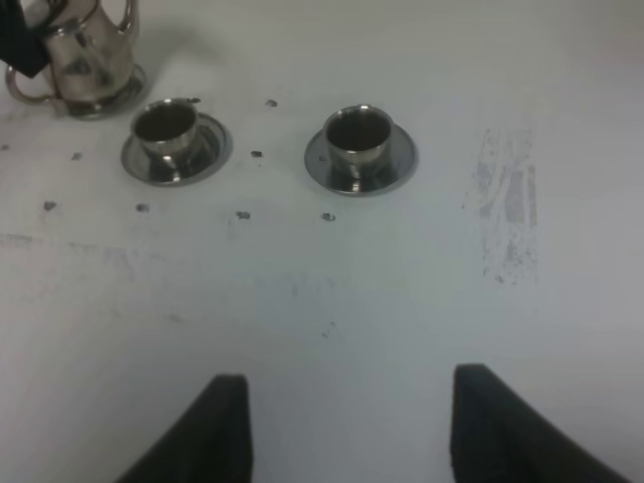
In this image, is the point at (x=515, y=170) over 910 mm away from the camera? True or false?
False.
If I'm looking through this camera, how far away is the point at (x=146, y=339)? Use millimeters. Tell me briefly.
I'd estimate 429 mm.
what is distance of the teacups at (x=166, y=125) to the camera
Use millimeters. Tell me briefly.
The teacups at (x=166, y=125) sits about 532 mm away.
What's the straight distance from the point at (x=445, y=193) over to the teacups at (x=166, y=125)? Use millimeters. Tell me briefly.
That's roughly 247 mm.
